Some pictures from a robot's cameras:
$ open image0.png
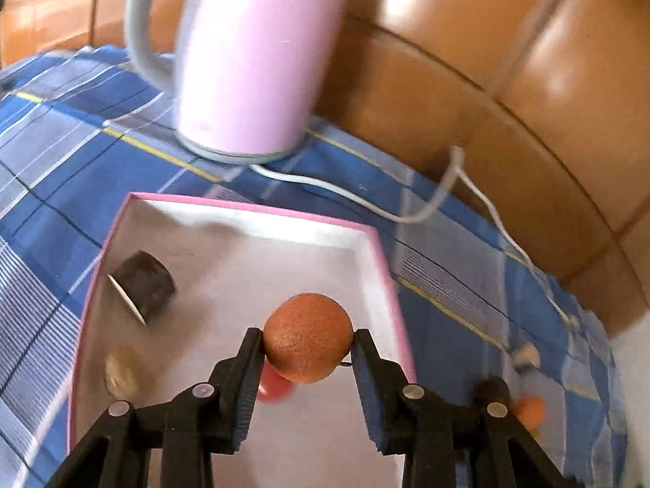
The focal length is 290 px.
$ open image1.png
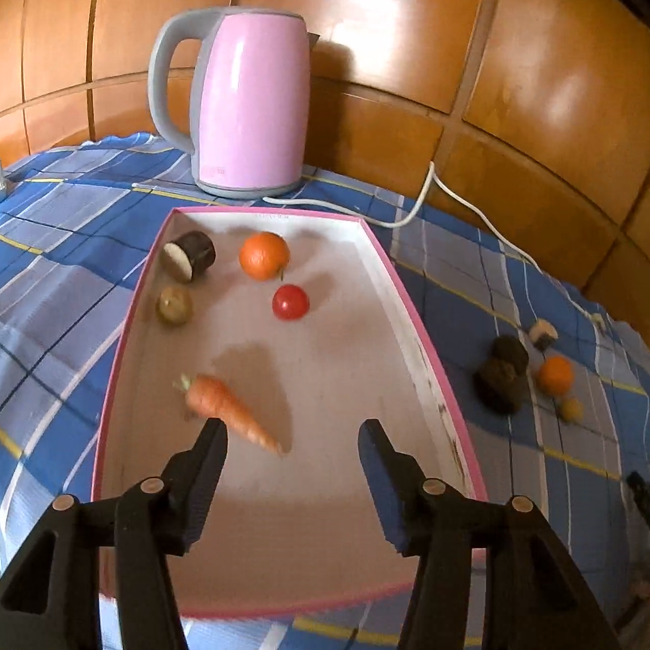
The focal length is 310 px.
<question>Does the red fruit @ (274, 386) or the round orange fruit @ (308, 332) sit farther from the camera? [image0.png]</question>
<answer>The red fruit</answer>
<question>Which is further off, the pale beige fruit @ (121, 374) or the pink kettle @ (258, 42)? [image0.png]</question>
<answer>The pink kettle</answer>
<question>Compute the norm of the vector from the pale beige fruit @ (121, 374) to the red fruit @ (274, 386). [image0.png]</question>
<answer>82 millimetres</answer>
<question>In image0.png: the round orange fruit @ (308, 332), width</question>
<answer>33 millimetres</answer>
